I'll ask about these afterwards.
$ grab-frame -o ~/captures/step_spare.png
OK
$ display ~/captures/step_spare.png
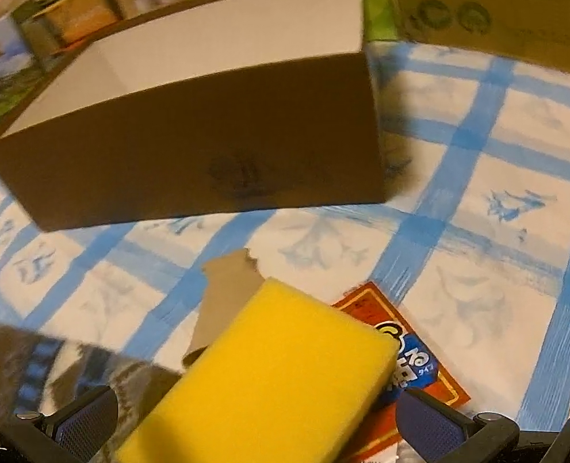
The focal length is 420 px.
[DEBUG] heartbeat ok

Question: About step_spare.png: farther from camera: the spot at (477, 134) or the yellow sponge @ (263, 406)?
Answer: the spot at (477, 134)

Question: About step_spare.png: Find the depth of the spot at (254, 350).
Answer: 0.176 m

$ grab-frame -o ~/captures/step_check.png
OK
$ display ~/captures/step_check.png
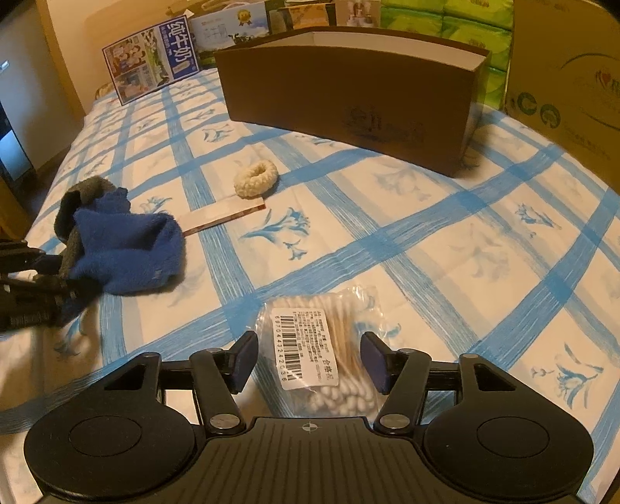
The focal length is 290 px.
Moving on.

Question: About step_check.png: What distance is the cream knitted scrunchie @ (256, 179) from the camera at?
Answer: 0.259 m

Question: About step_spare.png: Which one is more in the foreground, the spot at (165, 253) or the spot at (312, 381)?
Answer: the spot at (312, 381)

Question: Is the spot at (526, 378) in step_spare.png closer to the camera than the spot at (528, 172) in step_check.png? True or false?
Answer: true

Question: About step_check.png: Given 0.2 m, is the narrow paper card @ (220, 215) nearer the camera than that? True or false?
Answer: false

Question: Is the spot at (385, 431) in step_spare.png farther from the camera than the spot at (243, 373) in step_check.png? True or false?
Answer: true

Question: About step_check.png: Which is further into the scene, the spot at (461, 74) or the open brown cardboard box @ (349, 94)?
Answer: the open brown cardboard box @ (349, 94)

